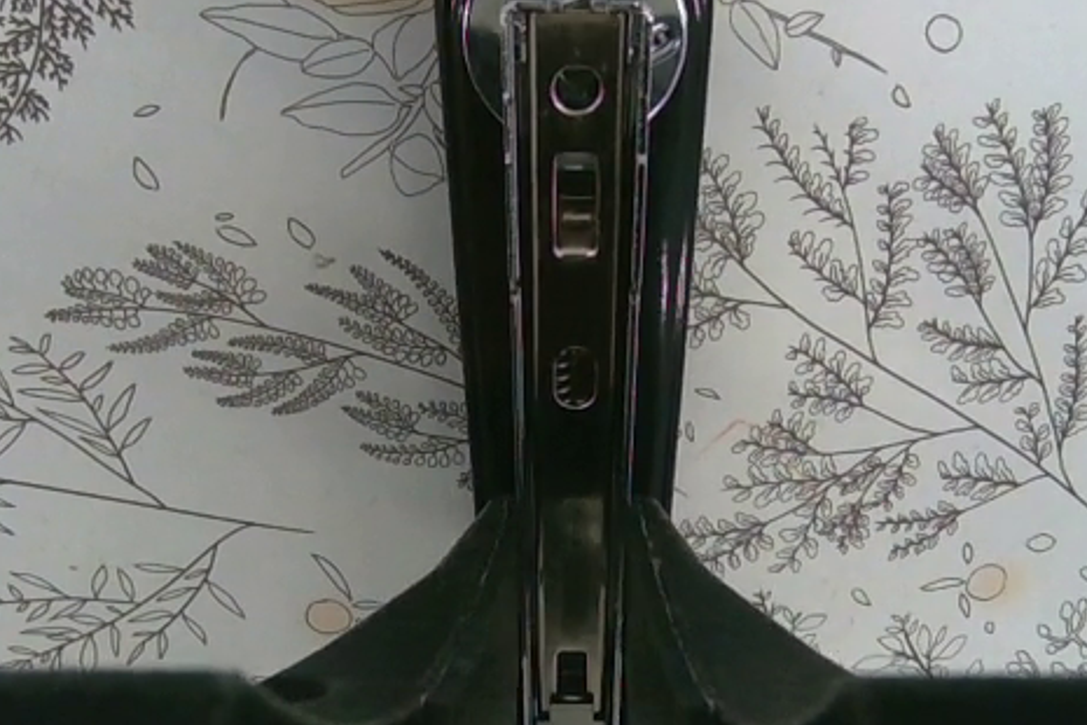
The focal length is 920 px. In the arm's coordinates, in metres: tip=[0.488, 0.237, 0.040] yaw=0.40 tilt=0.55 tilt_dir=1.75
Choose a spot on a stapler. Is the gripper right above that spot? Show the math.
Stapler: at (569, 716)
Spot straight below the gripper: (574, 516)
Error right in the picture ≈ -0.003 m
Error up in the picture ≈ -0.027 m
Picture right, in the arm's axes = (cos(yaw), sin(yaw)) = (cos(0.40), sin(0.40)) = (0.921, 0.389)
Picture up, in the arm's axes = (-sin(yaw), cos(yaw)) = (-0.389, 0.921)
Move = error right · picture right + error up · picture up = -0.003 · (0.921, 0.389) + (-0.027) · (-0.389, 0.921) = (0.008, -0.026) m
Goal = tip + move = (0.488, 0.237) + (0.008, -0.026) = (0.496, 0.211) m
Length of the move = √(0.008² + (-0.026)²) = 0.027 m
Lined up (within 0.02 m)? 0.027 ≥ 0.02, so no
